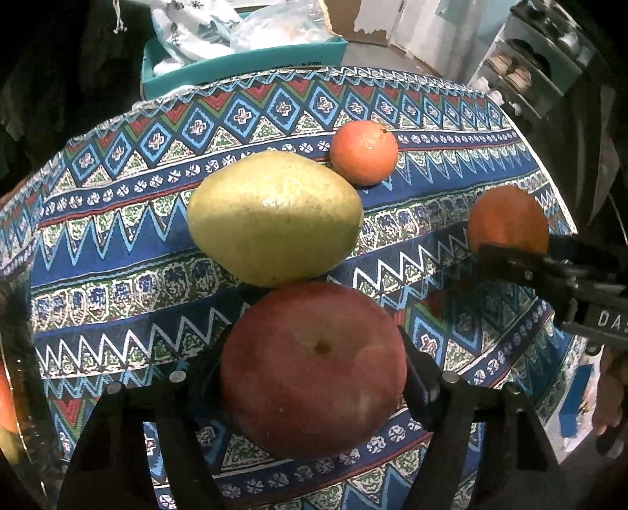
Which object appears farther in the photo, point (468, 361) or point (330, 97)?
point (330, 97)

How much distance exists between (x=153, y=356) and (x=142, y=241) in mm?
71

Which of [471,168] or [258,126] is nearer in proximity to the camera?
[258,126]

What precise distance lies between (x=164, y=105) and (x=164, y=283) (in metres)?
0.16

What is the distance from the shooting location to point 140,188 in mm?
134

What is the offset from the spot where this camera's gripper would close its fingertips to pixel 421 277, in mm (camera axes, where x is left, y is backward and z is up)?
(-75, -23, 26)

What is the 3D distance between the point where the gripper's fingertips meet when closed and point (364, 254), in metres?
0.06

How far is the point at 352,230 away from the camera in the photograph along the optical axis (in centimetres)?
10.0

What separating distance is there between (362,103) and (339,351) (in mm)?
222

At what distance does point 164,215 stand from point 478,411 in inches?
7.49

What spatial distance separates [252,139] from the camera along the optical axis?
16.2cm

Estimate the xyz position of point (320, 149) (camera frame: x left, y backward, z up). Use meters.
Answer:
(-0.006, -0.172, 0.090)

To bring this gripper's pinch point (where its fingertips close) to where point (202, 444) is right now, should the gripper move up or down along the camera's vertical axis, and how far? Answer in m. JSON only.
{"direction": "down", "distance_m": 0.062}

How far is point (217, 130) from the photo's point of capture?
156mm

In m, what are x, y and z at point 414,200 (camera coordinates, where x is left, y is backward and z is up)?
(-0.081, -0.175, 0.051)

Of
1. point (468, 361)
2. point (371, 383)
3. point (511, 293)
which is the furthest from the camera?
point (511, 293)

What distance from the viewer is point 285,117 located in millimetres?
167

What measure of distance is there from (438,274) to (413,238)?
32 millimetres

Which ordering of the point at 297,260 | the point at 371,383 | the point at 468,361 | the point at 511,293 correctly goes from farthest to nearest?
the point at 511,293 > the point at 468,361 > the point at 297,260 > the point at 371,383

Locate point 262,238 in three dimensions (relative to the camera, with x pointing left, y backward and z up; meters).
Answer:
(0.018, -0.087, 0.010)

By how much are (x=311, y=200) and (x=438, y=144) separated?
0.20 metres

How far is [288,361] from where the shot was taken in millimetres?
69

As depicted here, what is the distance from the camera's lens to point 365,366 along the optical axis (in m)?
0.07

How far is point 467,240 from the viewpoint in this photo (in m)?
0.17

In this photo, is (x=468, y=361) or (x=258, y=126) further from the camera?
(x=258, y=126)

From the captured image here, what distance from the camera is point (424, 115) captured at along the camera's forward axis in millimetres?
209

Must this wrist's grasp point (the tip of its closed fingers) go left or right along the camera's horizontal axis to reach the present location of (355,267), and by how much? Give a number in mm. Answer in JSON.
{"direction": "right", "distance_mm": 27}
